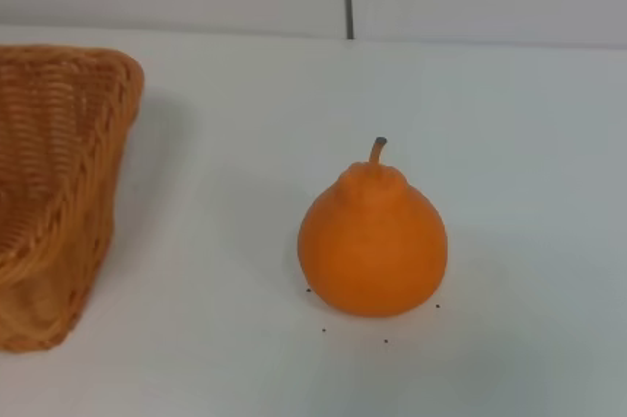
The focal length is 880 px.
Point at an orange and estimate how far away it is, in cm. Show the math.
Position in the image: (375, 239)
Opposite edges: (325, 191), (431, 297)
Size in the image = √((431 - 325)² + (297 - 191)²) = 150 px
Physical size ≈ 8.3 cm
Distance from the camera = focal length · physical size / size in the image = 880 · 8.3 / 150 = 48.7 cm
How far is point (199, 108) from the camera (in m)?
0.653
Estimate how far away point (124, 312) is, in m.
0.516
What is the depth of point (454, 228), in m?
0.548
